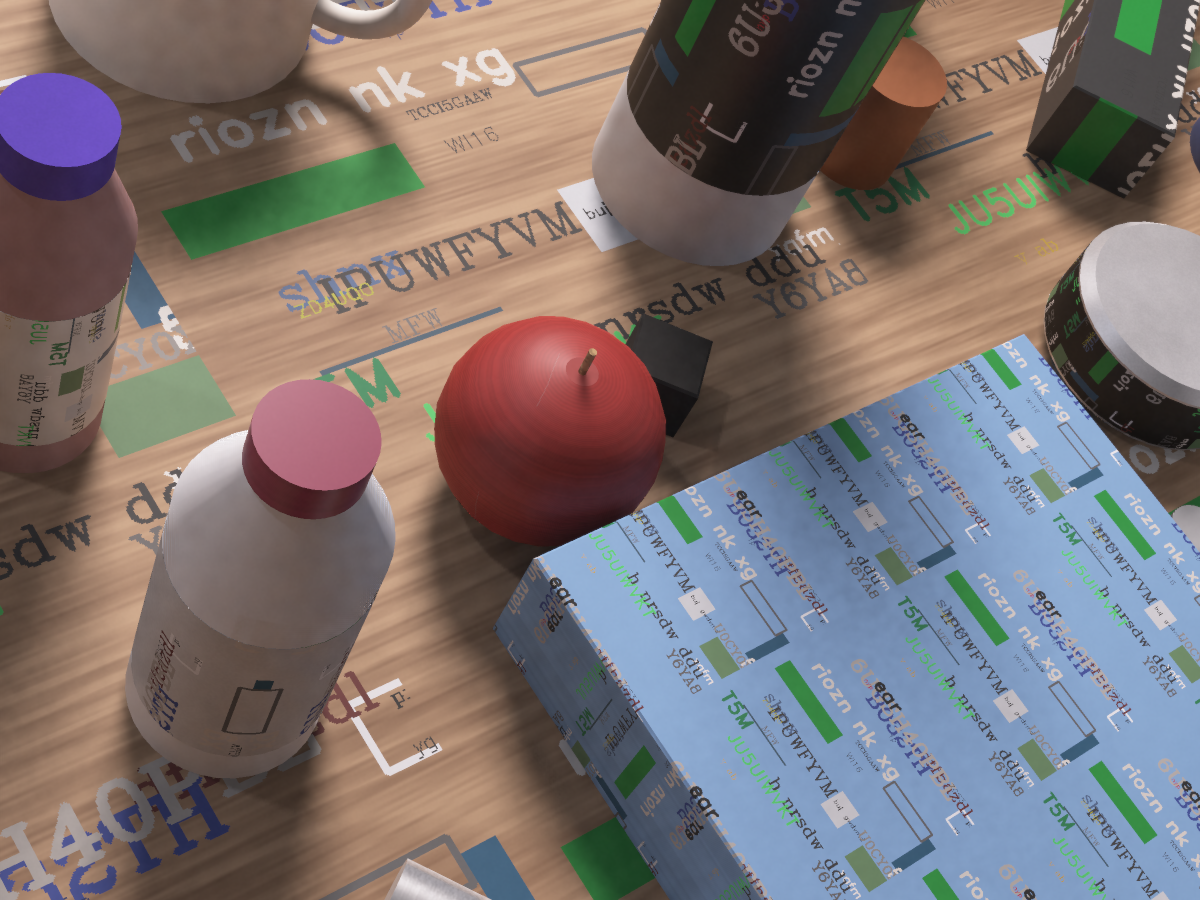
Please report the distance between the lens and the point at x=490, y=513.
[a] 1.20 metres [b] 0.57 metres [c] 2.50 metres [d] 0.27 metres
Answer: b
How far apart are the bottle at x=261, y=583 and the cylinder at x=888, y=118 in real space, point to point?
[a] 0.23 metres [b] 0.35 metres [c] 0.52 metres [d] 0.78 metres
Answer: b
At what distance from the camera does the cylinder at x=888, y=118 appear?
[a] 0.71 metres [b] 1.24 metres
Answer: a
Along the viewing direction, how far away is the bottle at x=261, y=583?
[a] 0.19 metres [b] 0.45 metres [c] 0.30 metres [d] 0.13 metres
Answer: b
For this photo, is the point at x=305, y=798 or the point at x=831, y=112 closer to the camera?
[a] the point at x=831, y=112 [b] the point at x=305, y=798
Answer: b
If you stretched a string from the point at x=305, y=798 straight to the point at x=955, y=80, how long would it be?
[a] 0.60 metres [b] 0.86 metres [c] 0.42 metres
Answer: c
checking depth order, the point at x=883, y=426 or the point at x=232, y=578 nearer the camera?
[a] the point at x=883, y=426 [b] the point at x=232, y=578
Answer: b
